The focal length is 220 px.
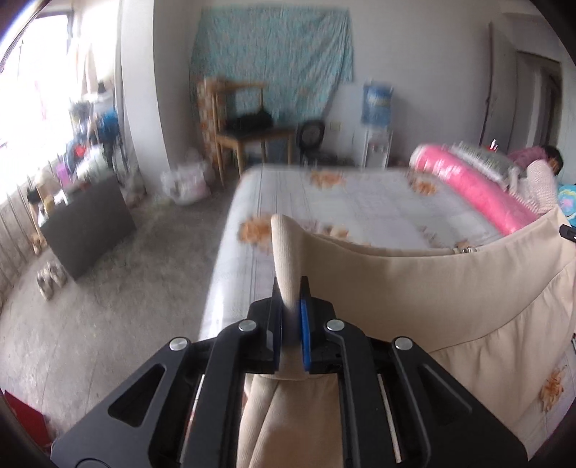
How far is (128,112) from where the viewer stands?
41.70 inches

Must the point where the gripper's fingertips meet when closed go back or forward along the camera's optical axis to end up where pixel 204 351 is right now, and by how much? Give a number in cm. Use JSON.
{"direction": "back", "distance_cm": 6.4}

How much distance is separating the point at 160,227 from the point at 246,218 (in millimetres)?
1017

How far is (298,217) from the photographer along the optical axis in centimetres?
40.2

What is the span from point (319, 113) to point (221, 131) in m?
0.873

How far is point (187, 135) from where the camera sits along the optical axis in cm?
151.7

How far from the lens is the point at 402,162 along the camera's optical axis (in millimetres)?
1915

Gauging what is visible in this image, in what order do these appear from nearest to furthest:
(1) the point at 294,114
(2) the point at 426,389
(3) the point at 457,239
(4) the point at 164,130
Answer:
(2) the point at 426,389, (3) the point at 457,239, (4) the point at 164,130, (1) the point at 294,114

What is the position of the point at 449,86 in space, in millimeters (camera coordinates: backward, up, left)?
(-1405, 1419, -1580)

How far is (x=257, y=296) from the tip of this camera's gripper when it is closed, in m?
0.149

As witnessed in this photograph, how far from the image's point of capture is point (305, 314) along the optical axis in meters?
0.083

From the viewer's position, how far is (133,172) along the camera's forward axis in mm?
1326

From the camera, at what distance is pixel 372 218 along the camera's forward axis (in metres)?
0.402

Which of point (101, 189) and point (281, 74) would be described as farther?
point (281, 74)

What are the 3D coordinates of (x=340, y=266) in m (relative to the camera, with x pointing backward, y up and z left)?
(-0.178, -0.030, -0.042)

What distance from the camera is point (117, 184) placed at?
0.923 m

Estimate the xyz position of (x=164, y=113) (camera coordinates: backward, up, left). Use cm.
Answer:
(-116.1, 78.3, 84.3)

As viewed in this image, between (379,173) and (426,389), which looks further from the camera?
(379,173)

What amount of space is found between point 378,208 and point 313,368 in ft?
1.363

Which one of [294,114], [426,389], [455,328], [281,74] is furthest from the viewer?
[294,114]

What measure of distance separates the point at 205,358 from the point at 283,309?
0.042 metres

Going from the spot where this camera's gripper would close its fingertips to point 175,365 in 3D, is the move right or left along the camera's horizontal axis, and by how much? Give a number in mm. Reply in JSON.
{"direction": "left", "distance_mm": 35}

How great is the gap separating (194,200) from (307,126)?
3.179ft

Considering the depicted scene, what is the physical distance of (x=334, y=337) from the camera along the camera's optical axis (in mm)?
69

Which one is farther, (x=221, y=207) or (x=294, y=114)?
(x=294, y=114)

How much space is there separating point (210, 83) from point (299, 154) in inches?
35.17

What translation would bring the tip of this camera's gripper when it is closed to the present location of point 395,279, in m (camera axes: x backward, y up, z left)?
(-0.044, -0.009, -0.092)
